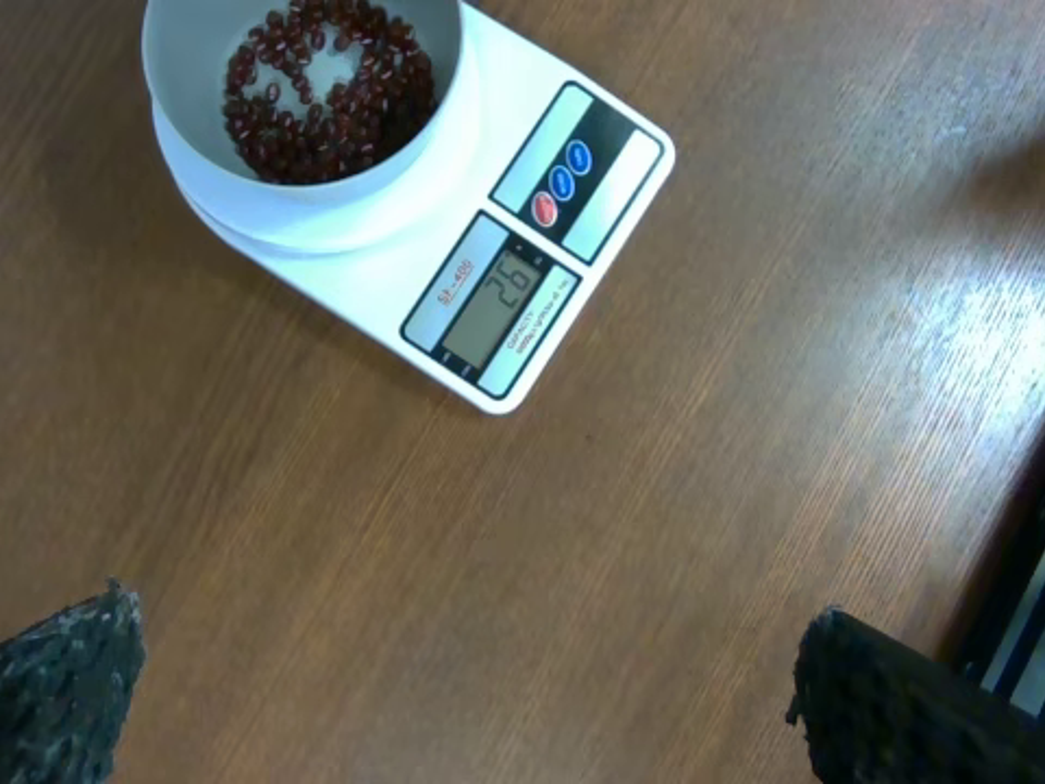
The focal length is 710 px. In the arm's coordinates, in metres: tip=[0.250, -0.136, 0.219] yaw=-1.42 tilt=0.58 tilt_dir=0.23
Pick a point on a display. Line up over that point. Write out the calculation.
Display: at (506, 290)
Spot straight below the gripper: (501, 529)
Offset right in the image ~ 0.001 m
Offset up in the image ~ 0.106 m
Image right, in the arm's axes = (cos(yaw), sin(yaw)) = (cos(-1.42), sin(-1.42)) = (0.150, -0.989)
Image up, in the arm's axes = (-sin(yaw), cos(yaw)) = (0.989, 0.150)
Move = offset right * image right + offset up * image up = 0.001 * (0.150, -0.989) + 0.106 * (0.989, 0.150) = (0.105, 0.015) m
New position = tip + move = (0.250, -0.136) + (0.105, 0.015) = (0.355, -0.121) m
Distance to move = sqrt(0.105**2 + 0.015**2) = 0.106 m
Lined up before the move (within 0.02 m)? 0.106 >= 0.02, so no
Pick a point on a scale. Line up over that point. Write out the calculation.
Scale: at (458, 262)
Spot straight below the gripper: (501, 529)
Offset right in the image ~ -0.021 m
Offset up in the image ~ 0.117 m
Image right, in the arm's axes = (cos(yaw), sin(yaw)) = (cos(-1.42), sin(-1.42)) = (0.150, -0.989)
Image up, in the arm's axes = (-sin(yaw), cos(yaw)) = (0.989, 0.150)
Move = offset right * image right + offset up * image up = -0.021 * (0.150, -0.989) + 0.117 * (0.989, 0.150) = (0.113, 0.038) m
New position = tip + move = (0.250, -0.136) + (0.113, 0.038) = (0.363, -0.098) m
Distance to move = sqrt(0.113**2 + 0.038**2) = 0.119 m
Lined up before the move (within 0.02 m)? 0.119 >= 0.02, so no
